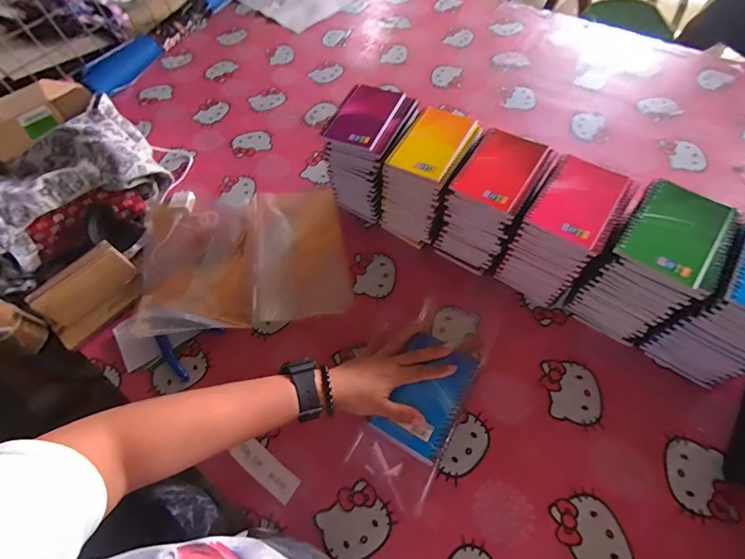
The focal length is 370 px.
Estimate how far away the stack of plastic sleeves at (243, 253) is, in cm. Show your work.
Edges: (140, 270), (345, 251)
Real span ≈ 34.0 cm
Span in pixels = √((345 − 140)² + (270 − 251)²) = 206 px
Distance from the camera = focal length × real span / span in pixels = 370 × 34.0 / 206 = 61.1 cm
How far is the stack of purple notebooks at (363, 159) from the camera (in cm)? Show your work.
Edges: (384, 89), (342, 208)
Real span ≈ 20.9 cm
Span in pixels = √((384 − 342)² + (208 − 89)²) = 126 px
Distance from the camera = focal length × real span / span in pixels = 370 × 20.9 / 126 = 61.4 cm
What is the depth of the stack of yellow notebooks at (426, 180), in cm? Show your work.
Edges: (449, 111), (393, 233)
Real span ≈ 21.1 cm
Span in pixels = √((449 − 393)² + (233 − 111)²) = 134 px
Distance from the camera = focal length × real span / span in pixels = 370 × 21.1 / 134 = 58.3 cm
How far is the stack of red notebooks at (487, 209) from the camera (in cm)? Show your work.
Edges: (525, 138), (452, 261)
Real span ≈ 21.1 cm
Span in pixels = √((525 − 452)² + (261 − 138)²) = 143 px
Distance from the camera = focal length × real span / span in pixels = 370 × 21.1 / 143 = 54.6 cm
